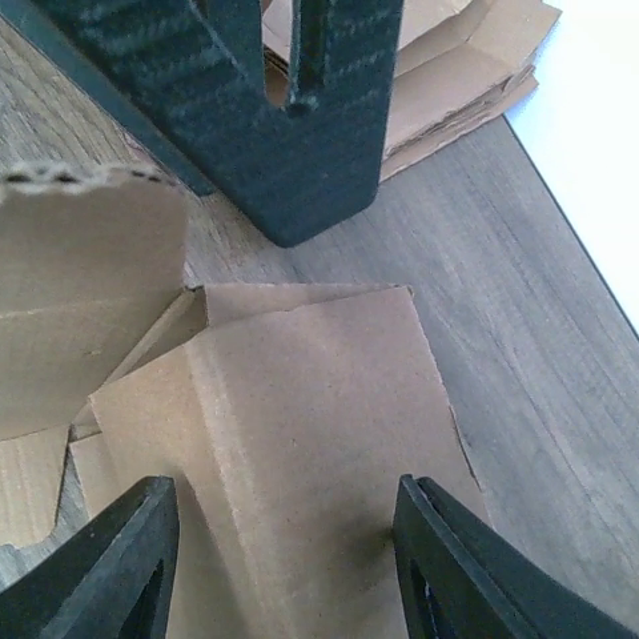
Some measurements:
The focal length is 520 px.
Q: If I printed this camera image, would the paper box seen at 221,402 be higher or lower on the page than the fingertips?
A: Higher
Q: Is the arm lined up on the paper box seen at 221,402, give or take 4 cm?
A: Yes
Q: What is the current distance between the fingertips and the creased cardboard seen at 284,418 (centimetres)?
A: 1.7
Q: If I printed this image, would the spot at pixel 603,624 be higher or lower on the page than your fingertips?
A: Lower
